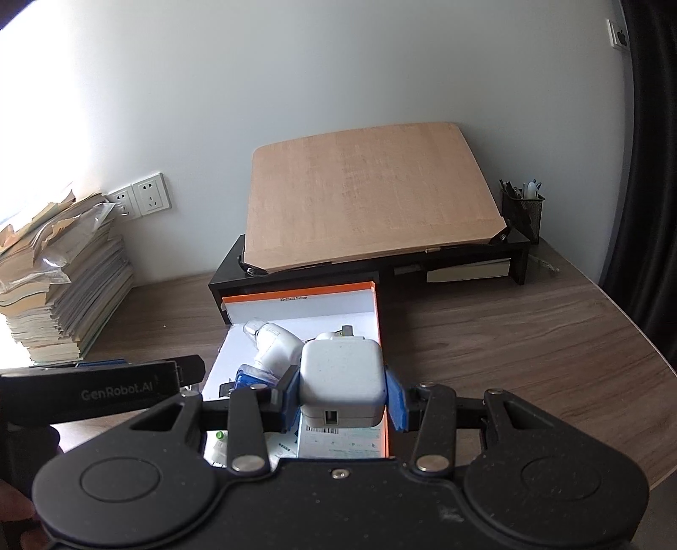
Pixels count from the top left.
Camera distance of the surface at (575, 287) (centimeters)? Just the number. 41.0
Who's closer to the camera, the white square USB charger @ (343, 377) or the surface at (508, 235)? white square USB charger @ (343, 377)
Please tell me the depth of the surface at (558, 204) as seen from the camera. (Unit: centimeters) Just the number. 57.8
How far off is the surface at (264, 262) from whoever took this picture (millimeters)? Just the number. 418
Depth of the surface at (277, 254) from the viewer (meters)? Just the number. 0.421
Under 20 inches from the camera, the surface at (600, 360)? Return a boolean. True
